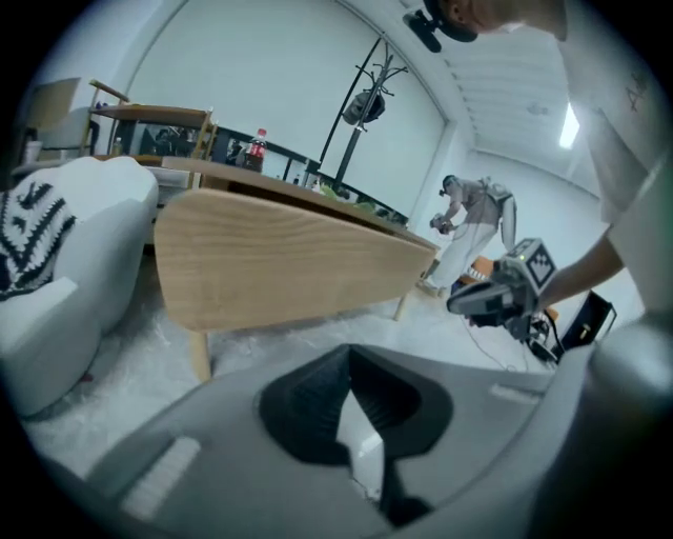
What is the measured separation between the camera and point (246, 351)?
0.37 meters

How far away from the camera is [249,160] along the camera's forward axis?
40.7cm

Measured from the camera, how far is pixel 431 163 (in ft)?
7.16

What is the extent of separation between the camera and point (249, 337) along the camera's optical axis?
412 millimetres

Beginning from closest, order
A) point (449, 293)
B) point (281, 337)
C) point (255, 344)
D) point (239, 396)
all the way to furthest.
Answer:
point (239, 396) → point (255, 344) → point (281, 337) → point (449, 293)

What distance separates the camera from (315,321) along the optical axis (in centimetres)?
59.9

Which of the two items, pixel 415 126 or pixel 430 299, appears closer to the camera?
pixel 430 299

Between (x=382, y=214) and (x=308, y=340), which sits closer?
(x=308, y=340)

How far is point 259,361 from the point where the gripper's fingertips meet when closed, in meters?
0.40

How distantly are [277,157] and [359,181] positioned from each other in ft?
3.07

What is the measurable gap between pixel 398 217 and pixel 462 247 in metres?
1.30

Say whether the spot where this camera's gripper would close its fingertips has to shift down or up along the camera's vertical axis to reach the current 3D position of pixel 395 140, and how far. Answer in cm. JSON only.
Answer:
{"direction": "up", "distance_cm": 158.7}

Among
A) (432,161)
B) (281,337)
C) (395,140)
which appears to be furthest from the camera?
(432,161)

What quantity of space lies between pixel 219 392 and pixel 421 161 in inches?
116.42

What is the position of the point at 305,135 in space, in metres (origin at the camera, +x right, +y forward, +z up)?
(-0.333, 1.112, 1.108)

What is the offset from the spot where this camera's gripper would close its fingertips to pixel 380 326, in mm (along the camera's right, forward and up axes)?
(159, 598, -236)

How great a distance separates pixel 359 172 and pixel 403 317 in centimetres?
151.1

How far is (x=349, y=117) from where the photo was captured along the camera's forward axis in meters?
0.87

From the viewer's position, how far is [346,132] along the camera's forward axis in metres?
1.27

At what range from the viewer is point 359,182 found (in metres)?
1.65

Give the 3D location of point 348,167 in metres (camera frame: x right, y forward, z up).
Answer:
(0.041, 1.491, 1.005)

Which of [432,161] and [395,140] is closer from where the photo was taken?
[395,140]

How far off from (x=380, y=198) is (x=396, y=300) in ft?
4.69

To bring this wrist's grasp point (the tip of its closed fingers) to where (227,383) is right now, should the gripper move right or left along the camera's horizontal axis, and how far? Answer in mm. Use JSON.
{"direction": "left", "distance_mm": 281}

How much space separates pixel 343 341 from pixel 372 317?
0.860 ft

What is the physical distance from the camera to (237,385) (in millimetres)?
277

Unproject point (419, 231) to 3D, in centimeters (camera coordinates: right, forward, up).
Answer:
(126.4, 252.8, 58.1)
